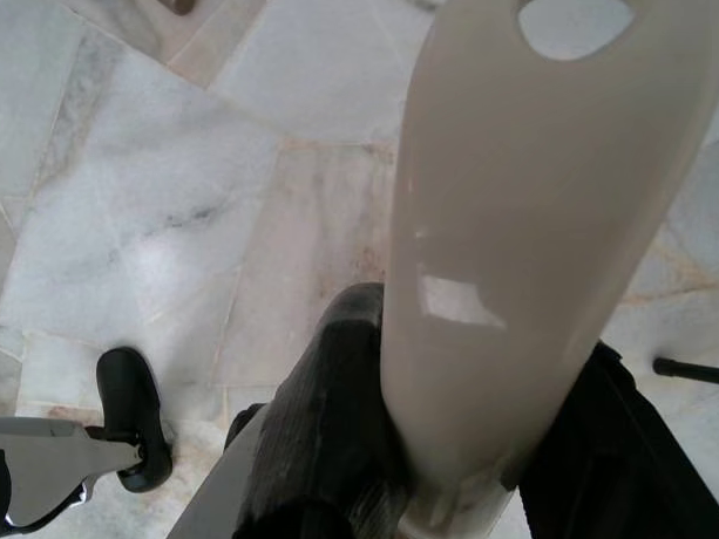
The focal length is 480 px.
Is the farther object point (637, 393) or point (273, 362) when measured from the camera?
point (273, 362)

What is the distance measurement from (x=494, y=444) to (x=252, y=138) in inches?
25.59

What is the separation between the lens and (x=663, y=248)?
670 mm

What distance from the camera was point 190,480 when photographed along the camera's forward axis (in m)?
0.662

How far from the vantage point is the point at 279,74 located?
25.62 inches

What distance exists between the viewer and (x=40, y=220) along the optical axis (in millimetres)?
663

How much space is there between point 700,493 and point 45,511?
51.3 centimetres

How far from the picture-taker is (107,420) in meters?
0.615

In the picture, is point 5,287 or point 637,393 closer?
point 637,393

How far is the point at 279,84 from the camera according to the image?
652mm

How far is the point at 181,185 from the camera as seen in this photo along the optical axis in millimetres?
659

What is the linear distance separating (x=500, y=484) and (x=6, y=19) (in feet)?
2.802

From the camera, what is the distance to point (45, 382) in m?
0.673

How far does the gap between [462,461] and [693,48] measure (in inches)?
2.42

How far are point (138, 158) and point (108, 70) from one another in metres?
0.127

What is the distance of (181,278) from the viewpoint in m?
0.665

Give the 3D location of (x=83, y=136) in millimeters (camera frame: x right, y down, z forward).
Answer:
(-383, -185, 658)

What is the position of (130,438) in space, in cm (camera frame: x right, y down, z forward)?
(-28.2, 20.9, 58.9)

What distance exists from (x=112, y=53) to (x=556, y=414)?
764 millimetres

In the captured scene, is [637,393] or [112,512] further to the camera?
[112,512]

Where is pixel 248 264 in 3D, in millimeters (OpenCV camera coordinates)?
(-155, -8, 665)
